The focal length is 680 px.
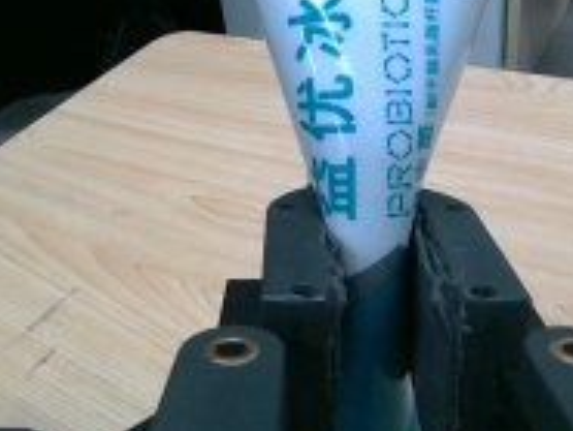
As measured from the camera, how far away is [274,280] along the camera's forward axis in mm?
79

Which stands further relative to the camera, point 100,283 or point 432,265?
point 100,283

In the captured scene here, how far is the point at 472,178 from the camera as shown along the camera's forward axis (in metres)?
0.344

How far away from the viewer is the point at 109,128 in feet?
1.459

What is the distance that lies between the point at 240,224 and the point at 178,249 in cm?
3.3

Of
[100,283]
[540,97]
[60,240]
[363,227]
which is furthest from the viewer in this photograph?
[540,97]

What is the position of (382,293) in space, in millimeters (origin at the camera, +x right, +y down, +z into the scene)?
(13, 10, 91)

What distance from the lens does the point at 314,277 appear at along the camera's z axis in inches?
3.13

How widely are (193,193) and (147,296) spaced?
3.04 inches

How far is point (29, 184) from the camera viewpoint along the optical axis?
0.406 m

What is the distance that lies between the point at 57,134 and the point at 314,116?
40.1cm

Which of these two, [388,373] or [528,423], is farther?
[388,373]

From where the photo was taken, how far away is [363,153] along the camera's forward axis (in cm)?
8.5

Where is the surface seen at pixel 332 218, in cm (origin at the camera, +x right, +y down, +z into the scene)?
(0.6, 0.0, 9.0)

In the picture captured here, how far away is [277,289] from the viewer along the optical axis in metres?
0.078

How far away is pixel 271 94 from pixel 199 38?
0.122 m

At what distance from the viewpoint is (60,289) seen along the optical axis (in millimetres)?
326

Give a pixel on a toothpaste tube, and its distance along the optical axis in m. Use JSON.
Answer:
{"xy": [367, 48], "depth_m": 0.080}
